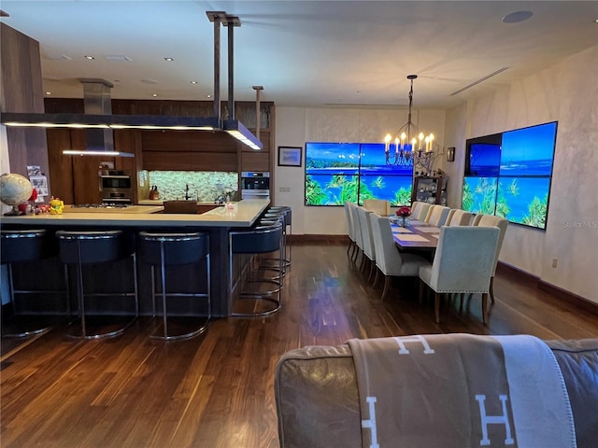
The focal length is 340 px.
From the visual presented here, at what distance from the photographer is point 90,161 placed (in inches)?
250

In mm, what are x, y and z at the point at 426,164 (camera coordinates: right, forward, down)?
(2645, 7117, -1230)

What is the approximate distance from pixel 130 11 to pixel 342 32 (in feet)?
6.12

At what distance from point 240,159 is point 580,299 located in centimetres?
547

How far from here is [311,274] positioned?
15.5ft

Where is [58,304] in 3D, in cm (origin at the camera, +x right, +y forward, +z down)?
(-231, 330, 78)

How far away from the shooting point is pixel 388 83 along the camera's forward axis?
491 centimetres

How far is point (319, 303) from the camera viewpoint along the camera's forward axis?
12.0 feet

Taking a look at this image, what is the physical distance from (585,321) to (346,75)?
3.85 meters

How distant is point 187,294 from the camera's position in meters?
3.29

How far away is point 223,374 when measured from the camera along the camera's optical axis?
2.33 meters

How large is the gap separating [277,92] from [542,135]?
12.6ft

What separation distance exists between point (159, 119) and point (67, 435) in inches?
93.7

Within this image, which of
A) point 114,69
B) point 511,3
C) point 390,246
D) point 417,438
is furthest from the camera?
point 114,69

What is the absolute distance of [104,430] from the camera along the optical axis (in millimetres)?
1808

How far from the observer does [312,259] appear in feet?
18.3

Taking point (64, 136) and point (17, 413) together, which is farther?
point (64, 136)

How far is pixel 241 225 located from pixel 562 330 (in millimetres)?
3028

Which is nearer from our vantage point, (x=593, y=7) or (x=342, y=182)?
(x=593, y=7)

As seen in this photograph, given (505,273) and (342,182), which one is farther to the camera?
(342,182)

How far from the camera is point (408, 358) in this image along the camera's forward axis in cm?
87

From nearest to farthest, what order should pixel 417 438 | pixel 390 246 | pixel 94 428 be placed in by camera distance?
pixel 417 438 < pixel 94 428 < pixel 390 246

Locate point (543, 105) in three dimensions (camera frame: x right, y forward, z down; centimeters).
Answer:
(309, 434, -149)
